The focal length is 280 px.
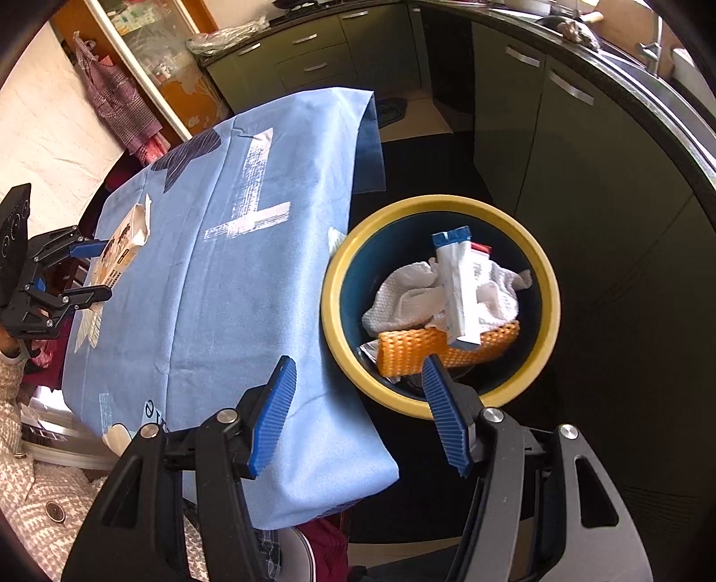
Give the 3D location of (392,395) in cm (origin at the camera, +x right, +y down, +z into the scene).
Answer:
(3.0, 8.2, 21.5)

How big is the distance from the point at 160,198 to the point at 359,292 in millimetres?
408

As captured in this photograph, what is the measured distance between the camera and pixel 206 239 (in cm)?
29.2

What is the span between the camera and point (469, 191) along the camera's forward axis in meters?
1.030

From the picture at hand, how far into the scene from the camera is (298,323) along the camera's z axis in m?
0.219

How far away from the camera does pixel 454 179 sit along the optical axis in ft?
3.554

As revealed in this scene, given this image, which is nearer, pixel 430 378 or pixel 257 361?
pixel 430 378

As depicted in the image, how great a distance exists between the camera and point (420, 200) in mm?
292

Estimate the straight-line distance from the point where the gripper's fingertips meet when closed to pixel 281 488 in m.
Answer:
0.126

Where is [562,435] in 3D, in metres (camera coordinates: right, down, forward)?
(0.065, 0.044, 0.060)

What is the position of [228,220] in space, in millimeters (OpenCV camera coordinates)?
(-151, -88, 294)

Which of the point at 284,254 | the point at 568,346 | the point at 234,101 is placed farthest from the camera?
the point at 234,101

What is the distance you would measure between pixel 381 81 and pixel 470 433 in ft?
6.447

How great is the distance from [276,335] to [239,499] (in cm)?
17.3

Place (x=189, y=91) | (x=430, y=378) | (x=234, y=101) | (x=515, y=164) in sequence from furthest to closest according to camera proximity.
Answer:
(x=234, y=101) > (x=189, y=91) > (x=515, y=164) > (x=430, y=378)

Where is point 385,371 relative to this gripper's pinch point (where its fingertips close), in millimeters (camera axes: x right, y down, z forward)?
(26, 33, 118)

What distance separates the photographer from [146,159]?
102.6 centimetres

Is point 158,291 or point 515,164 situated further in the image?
point 515,164

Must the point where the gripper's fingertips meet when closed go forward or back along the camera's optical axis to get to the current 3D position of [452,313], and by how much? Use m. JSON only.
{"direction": "forward", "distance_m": 0.090}

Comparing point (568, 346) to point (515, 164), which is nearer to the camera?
point (568, 346)

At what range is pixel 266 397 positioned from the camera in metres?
0.087

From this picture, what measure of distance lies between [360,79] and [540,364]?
1882 millimetres

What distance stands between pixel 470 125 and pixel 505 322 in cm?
105.6

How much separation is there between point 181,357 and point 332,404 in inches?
6.25

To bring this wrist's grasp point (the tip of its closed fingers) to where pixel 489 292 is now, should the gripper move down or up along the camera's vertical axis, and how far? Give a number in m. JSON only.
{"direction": "up", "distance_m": 0.040}

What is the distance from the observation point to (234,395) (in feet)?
0.667

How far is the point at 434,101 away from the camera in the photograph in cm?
128.1
